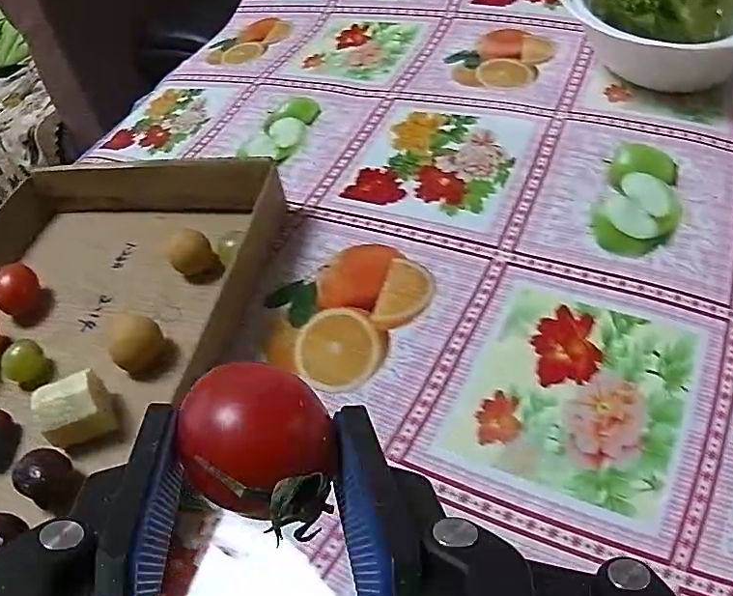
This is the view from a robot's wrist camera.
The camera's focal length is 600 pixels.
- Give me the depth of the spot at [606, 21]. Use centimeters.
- ~34.1 centimeters
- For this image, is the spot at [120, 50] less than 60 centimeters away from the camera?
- no
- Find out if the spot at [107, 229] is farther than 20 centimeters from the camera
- yes
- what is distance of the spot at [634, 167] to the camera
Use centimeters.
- ~30.9 centimeters
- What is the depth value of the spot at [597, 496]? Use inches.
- ~8.1 inches
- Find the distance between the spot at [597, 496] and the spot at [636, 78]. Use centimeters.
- ~26.8 centimeters
